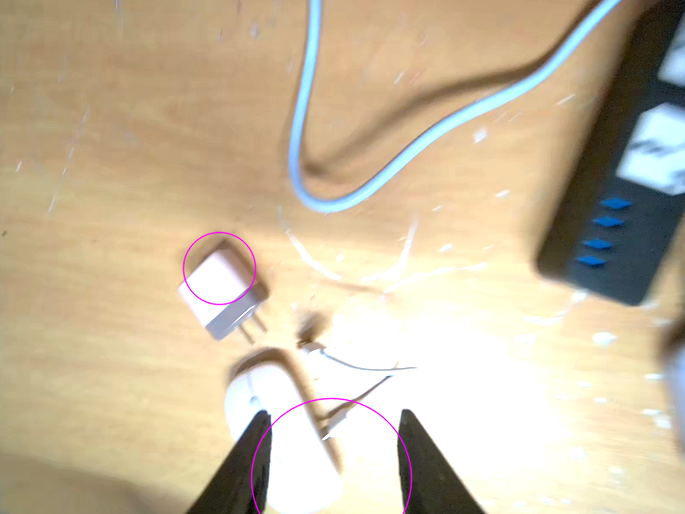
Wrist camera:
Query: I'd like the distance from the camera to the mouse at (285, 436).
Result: ~19.6cm.
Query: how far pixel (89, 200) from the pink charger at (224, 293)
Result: ~13.3cm.
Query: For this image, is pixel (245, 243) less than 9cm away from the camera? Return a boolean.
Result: False
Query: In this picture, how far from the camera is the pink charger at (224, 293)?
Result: ~18.3cm.
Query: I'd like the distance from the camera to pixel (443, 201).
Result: ~19.4cm.
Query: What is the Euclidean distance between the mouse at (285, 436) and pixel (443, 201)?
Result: ~18.3cm.
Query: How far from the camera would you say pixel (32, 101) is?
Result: ~20.3cm.
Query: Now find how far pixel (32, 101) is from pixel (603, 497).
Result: ~49.1cm.
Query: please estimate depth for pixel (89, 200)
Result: ~20.9cm.
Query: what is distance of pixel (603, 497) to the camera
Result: ~20.9cm.
